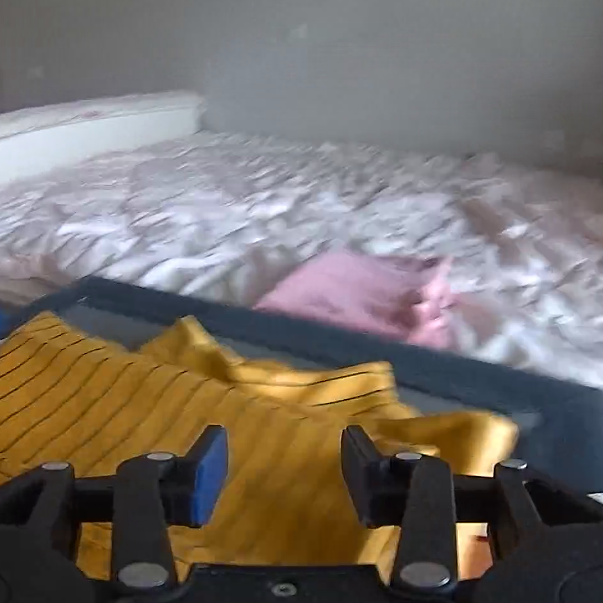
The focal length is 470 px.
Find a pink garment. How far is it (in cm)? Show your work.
Location: (384, 296)
Opposite edges: (271, 290), (451, 304)
Size in pixels = √((451 - 271)² + (304 - 290)²) = 181 px
Real size ≈ 17.8 cm
Distance from the camera = focal length × real size / size in pixels = 470 × 17.8 / 181 = 46.2 cm
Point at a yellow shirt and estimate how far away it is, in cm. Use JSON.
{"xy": [56, 395], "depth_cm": 23.2}
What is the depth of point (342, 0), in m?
1.694
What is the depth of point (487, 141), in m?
1.713
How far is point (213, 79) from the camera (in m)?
2.081
